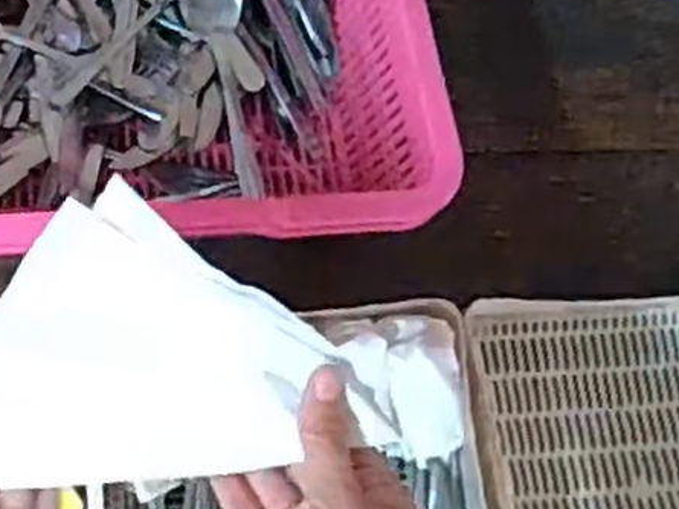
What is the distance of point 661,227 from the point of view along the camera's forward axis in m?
0.713

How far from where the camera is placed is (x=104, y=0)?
0.611 m

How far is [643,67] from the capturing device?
0.723 metres

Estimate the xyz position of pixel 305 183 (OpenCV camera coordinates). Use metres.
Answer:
(-0.024, -0.045, 0.640)

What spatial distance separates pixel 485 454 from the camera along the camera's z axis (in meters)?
0.582

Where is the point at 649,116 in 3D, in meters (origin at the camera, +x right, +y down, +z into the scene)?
(0.195, -0.094, 0.720)

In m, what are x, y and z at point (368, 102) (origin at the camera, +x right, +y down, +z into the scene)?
(0.014, -0.091, 0.610)

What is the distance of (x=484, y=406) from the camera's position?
1.920 ft

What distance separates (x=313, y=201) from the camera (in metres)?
0.533

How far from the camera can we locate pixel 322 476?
37.2cm

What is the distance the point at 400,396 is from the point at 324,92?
0.629ft

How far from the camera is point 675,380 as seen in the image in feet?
2.178

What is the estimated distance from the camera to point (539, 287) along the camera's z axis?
69.5 centimetres
